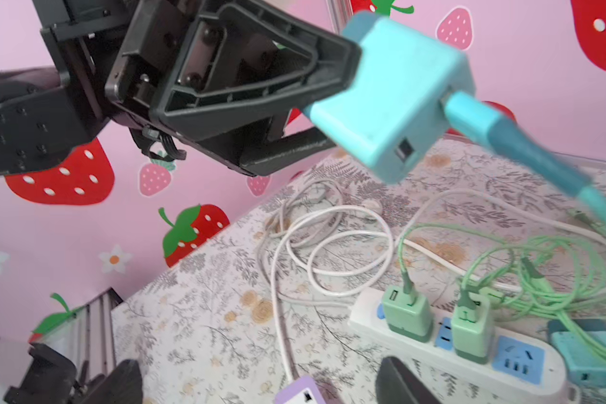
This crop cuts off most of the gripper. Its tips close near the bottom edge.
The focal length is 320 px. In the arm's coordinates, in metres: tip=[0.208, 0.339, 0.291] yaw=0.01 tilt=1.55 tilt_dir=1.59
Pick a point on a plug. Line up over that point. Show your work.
Plug: at (408, 312)
Spot straight below the gripper: below the picture
Error right in the picture: about 0.077 m
Error up in the picture: about 0.171 m
Picture right, in the arm's axes = (cos(yaw), sin(yaw)) = (cos(0.01), sin(0.01)) = (1.000, 0.010)
Picture up, in the arm's axes = (-sin(yaw), cos(yaw)) = (-0.010, 1.000)
Move = error right * picture right + error up * picture up = 0.077 * (1.000, 0.010) + 0.171 * (-0.010, 1.000) = (0.075, 0.172) m
New position = tip + move = (0.208, 0.339) + (0.075, 0.172) = (0.283, 0.511) m
Distance to move = sqrt(0.075^2 + 0.172^2) = 0.188 m
Lined up before the move (within 0.02 m)? 0.188 >= 0.02, so no
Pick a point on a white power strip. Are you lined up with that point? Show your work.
White power strip: at (530, 382)
Spot straight below the gripper: below the picture
Error right in the picture: about 0.150 m
Error up in the picture: about 0.115 m
Picture right, in the arm's axes = (cos(yaw), sin(yaw)) = (cos(0.01), sin(0.01)) = (1.000, 0.010)
Picture up, in the arm's axes = (-sin(yaw), cos(yaw)) = (-0.010, 1.000)
Move = error right * picture right + error up * picture up = 0.150 * (1.000, 0.010) + 0.115 * (-0.010, 1.000) = (0.149, 0.117) m
New position = tip + move = (0.208, 0.339) + (0.149, 0.117) = (0.357, 0.456) m
Distance to move = sqrt(0.149^2 + 0.117^2) = 0.189 m
Lined up (within 0.02 m)? 0.189 >= 0.02, so no
